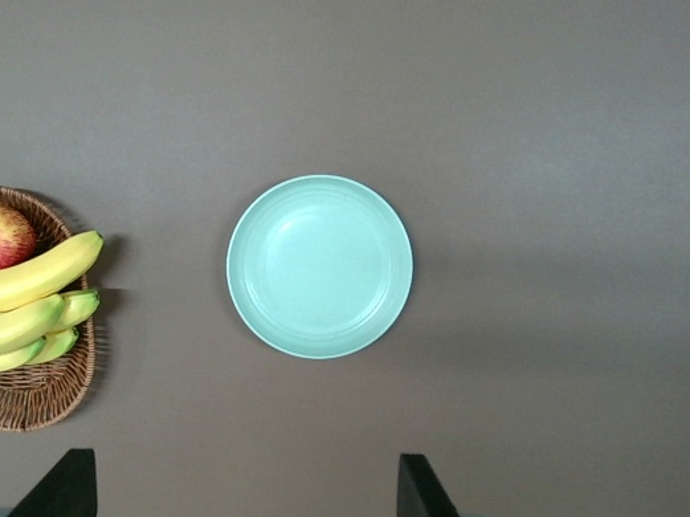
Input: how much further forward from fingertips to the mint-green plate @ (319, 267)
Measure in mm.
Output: 411 millimetres
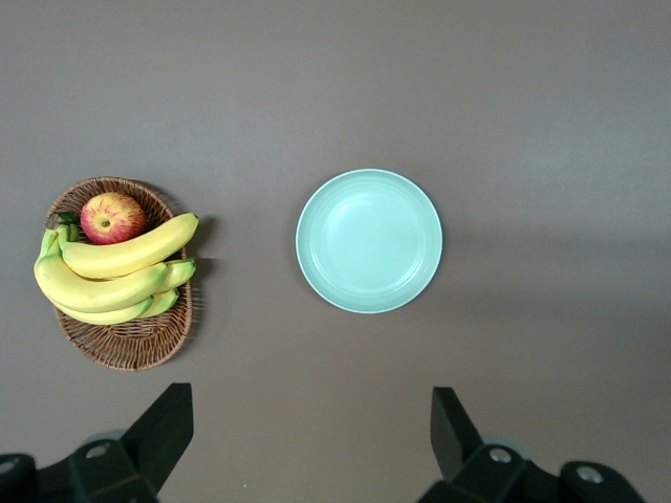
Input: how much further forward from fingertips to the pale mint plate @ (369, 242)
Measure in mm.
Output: 414 millimetres
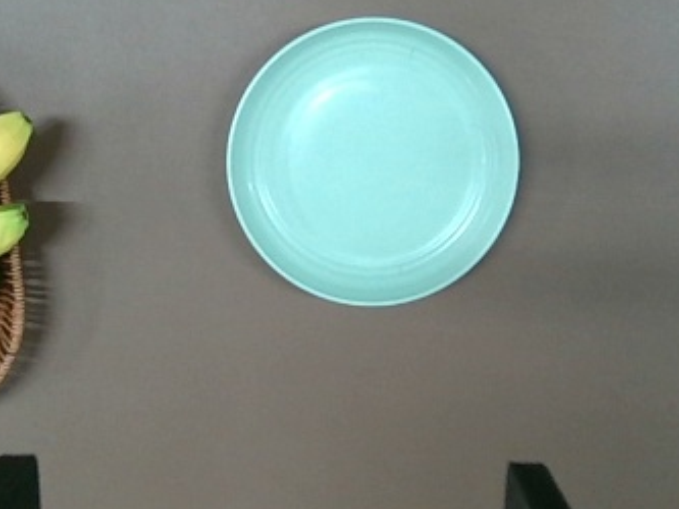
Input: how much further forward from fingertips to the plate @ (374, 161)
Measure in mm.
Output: 401 millimetres
